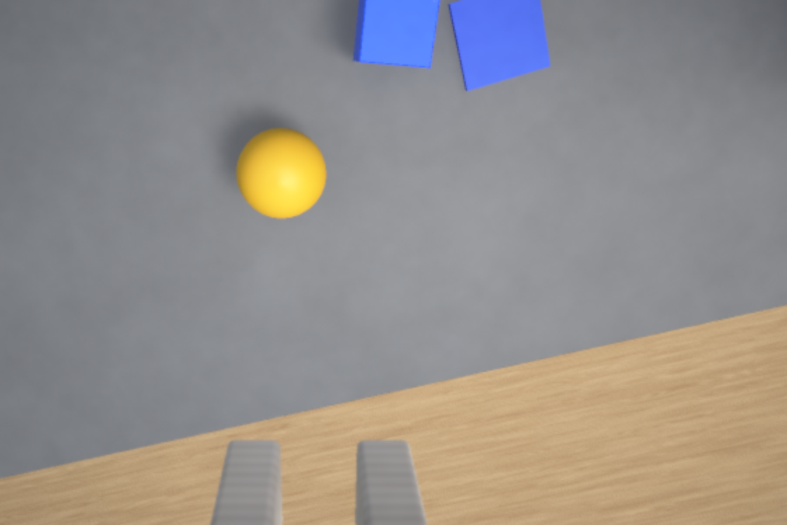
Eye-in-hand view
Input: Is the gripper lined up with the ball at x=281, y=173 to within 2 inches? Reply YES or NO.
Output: YES.
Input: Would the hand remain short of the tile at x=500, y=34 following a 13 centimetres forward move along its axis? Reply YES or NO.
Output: YES.
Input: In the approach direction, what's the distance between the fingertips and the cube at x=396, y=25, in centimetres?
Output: Around 27.0 centimetres forward.
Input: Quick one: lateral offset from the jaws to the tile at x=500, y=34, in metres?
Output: From here, 0.115 metres to the right.
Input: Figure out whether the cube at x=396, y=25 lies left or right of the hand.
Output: The answer is right.
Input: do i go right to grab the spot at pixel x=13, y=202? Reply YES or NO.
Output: NO.
